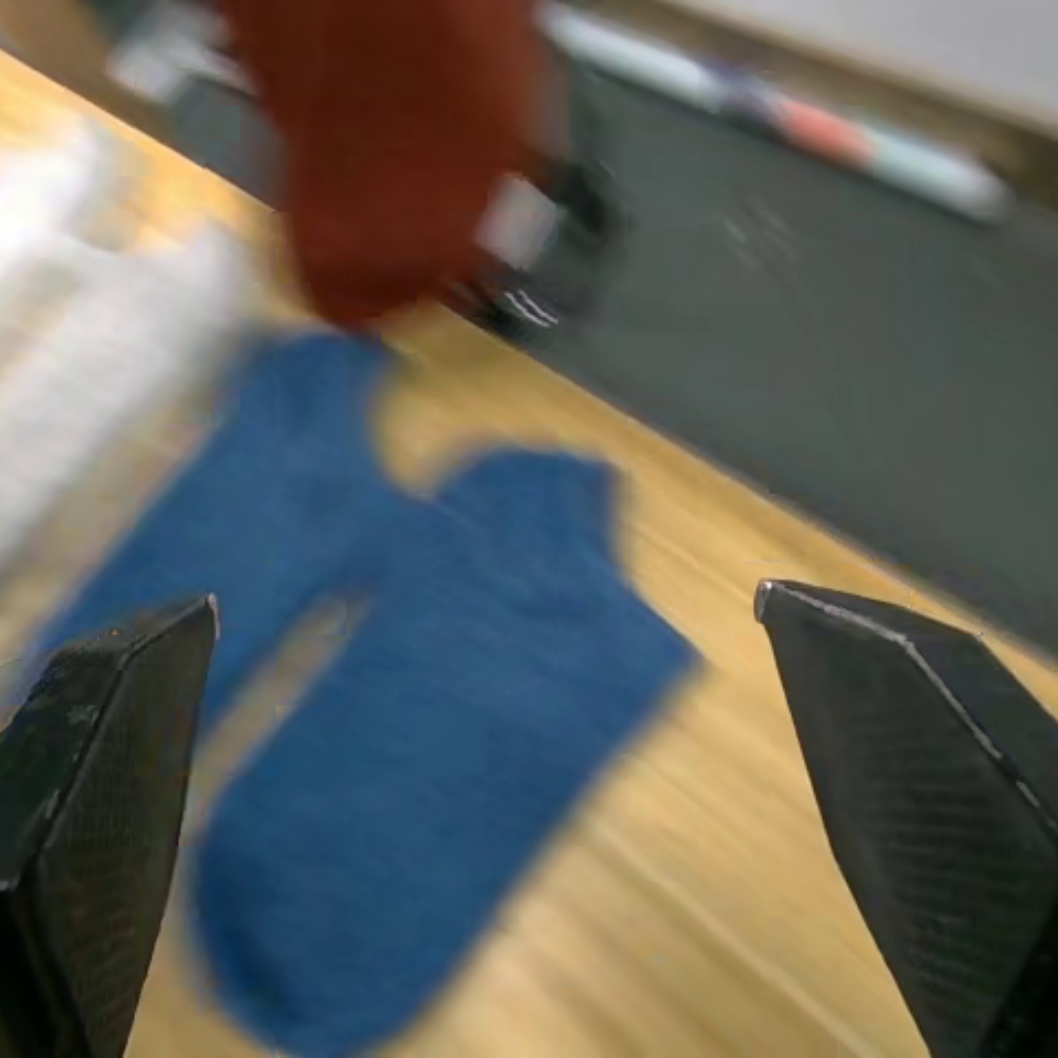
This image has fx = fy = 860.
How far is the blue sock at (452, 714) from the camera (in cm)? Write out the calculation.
True size ≈ 16.3 cm
Endpoints: (226, 1007), (609, 512)
Apparent size = √((609 - 226)² + (1007 - 512)²) = 626 px
Depth = focal length × true size / apparent size = 860 × 16.3 / 626 = 22.4 cm
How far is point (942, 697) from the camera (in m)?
0.069
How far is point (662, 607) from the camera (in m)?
0.233
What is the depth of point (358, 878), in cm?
22.2
